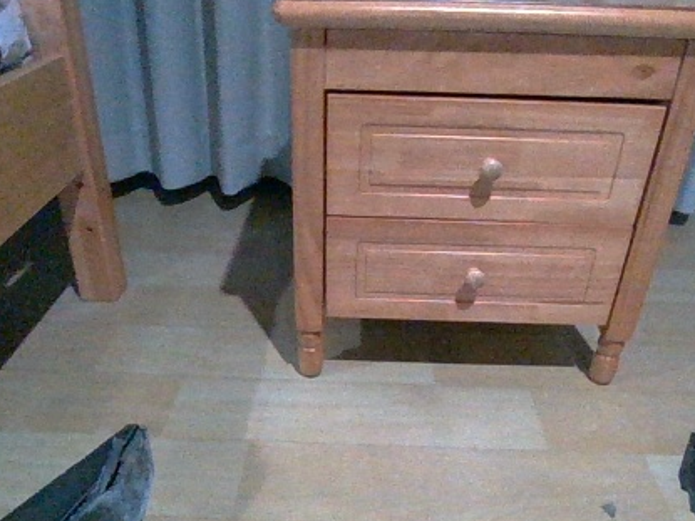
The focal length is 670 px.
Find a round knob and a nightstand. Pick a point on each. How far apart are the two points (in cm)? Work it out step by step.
Round knob: at (491, 171), depth ≈ 75.0 cm
Nightstand: at (494, 124), depth ≈ 72.8 cm
Gap across the image ≈ 4.7 cm
Depth gap = 75.0 - 72.8 = 2.2 cm
Straight-line distance = √(gap across the image² + depth gap²) = √(4.7² + 2.2²) = 5.2 cm
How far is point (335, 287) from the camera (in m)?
0.82
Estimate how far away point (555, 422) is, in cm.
85.5
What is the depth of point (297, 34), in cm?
67.4
